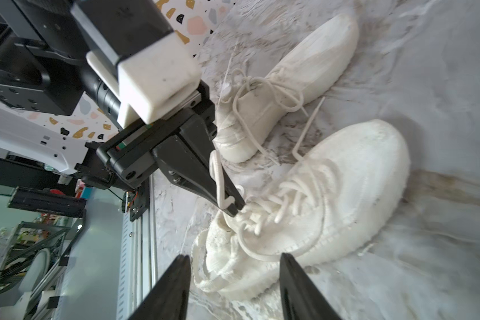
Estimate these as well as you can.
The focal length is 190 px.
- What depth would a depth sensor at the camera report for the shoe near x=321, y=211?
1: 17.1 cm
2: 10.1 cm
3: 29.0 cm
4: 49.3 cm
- 1
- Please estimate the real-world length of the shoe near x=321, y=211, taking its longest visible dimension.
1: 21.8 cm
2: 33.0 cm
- 1
